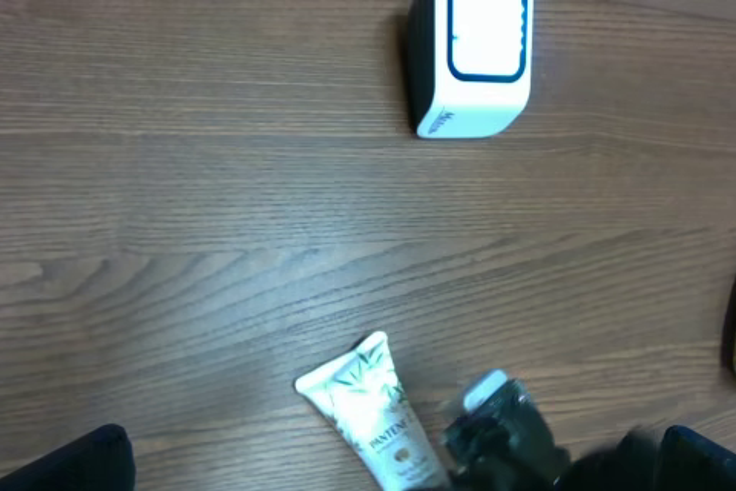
**Question:** Sideways move to line up with the white Pantene tube, please.
[A] 0.023m to the right [B] 0.023m to the left
**Answer:** B

**Question:** What's the forward offset of the white Pantene tube from the fingertips along the tool axis?
[A] 0.225m [B] 0.375m
**Answer:** A

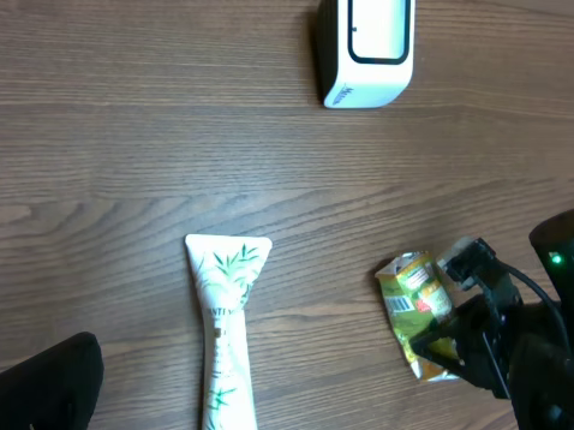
**Question:** Sideways move to line up with the green packet, please.
[A] 0.116m to the right [B] 0.116m to the left
**Answer:** A

**Question:** What's the forward offset of the green packet from the fingertips along the tool axis?
[A] 0.145m [B] 0.244m [C] 0.409m [D] 0.087m
**Answer:** B

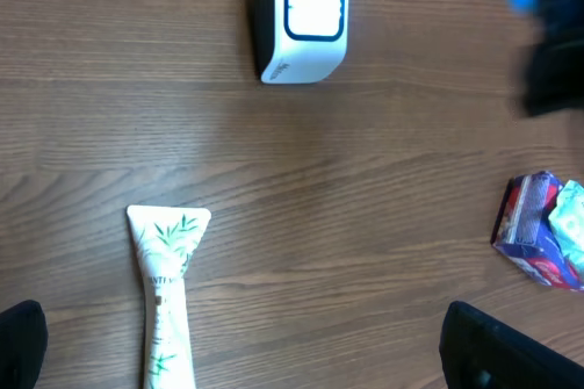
**Question:** Sideways move to line up with the white Pantene tube, please.
[A] 0.067m to the left [B] 0.067m to the right
**Answer:** A

**Question:** What's the forward offset of the white Pantene tube from the fingertips along the tool axis?
[A] 0.033m [B] 0.235m [C] 0.063m [D] 0.122m
**Answer:** B

